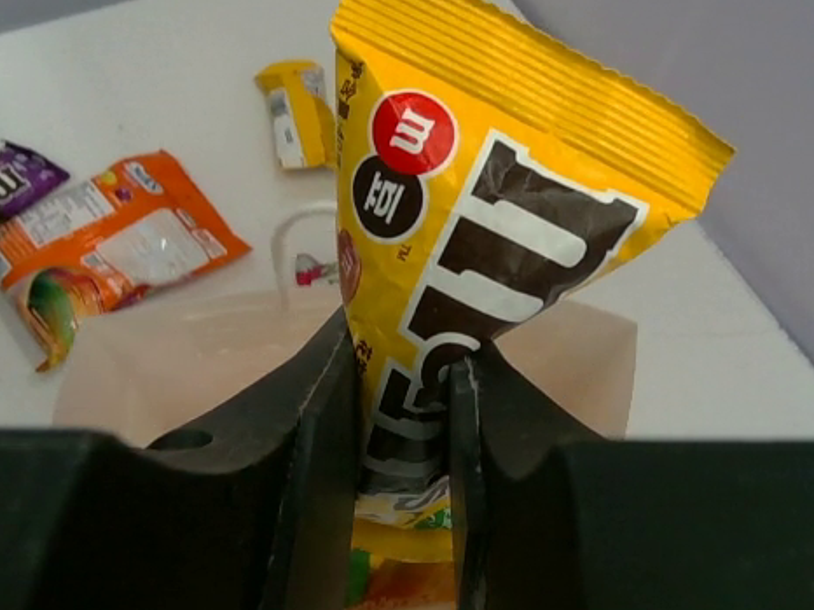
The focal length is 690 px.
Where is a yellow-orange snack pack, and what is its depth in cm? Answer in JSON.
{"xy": [131, 231], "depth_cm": 51.7}
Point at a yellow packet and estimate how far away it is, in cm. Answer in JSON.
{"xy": [294, 90], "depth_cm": 61.2}
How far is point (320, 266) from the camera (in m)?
0.549
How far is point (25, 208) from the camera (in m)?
0.528
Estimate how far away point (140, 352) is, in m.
0.250
